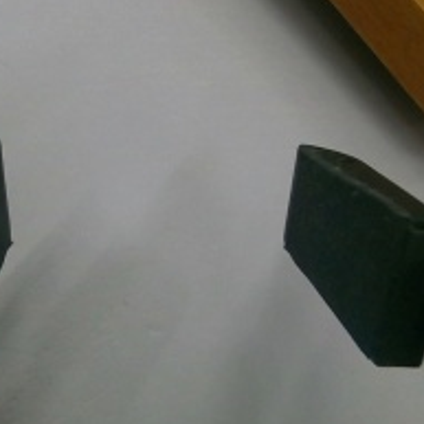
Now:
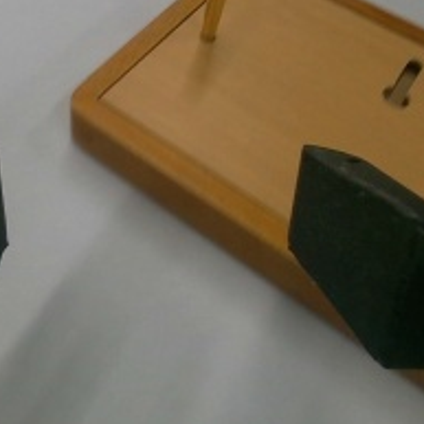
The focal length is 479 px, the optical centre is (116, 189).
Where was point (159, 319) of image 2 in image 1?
[211, 140]
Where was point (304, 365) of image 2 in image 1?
hidden
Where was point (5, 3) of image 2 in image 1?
out of view
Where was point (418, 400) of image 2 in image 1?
out of view
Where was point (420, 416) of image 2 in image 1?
out of view
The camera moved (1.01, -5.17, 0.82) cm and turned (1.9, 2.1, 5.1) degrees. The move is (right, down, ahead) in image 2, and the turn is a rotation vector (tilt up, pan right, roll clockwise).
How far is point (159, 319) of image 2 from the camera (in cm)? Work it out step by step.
Match in image 1: (211, 140)
Lens distortion: small
With the camera's turn undone = (211, 140) rotated by (-1.9, -2.1, -5.1) degrees = (189, 149)
Disparity in y = 149 - 319 = -170 px
Pixels from centre = 149 - 189 = -40 px
Depth = (focal length * move down - pixels from centre * move ahead) / disparity = (479 * (-5.17) - (-40) * 0.82) / (-170) = (-2476.43 - (-32.8)) / (-170) = -2443.63 / (-170) = 14.4 cm
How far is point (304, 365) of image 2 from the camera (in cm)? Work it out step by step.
Match in image 1: hidden, so can't triangulate
Depth: about 13.7 cm
